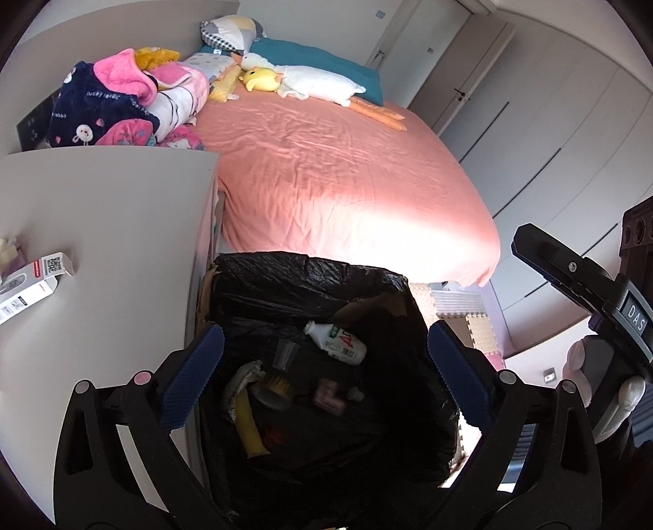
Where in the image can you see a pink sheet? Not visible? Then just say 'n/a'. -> (335, 175)
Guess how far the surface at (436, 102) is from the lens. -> 2195 millimetres
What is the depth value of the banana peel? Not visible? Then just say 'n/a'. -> 357 millimetres
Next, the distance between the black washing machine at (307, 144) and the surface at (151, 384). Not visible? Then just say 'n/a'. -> n/a
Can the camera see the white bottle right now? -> Yes
